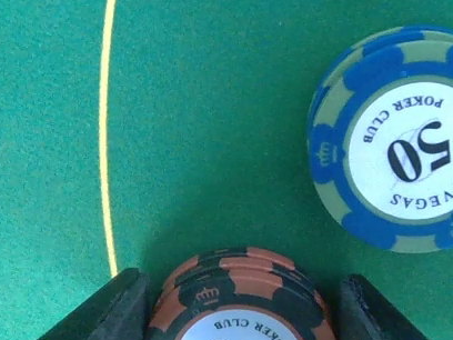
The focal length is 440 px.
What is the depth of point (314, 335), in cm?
8.2
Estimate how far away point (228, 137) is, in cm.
9.1
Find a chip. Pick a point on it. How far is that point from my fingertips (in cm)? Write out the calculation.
Where the fingertips would meet: pixel (246, 295), depth ≈ 9.5 cm
Chip: pixel (422, 137), depth ≈ 7.8 cm
Forward = object depth − fingertip depth = 7.8 − 9.5 = -1.7 cm
Right of the fingertips ≈ 3.1 cm
Down from the fingertips ≈ -3.5 cm
Total distance = √(forward² + right² + down²) = √((-1.7)² + 3.1² + (-3.5)²) = 5.0 cm
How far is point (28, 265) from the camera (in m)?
0.10
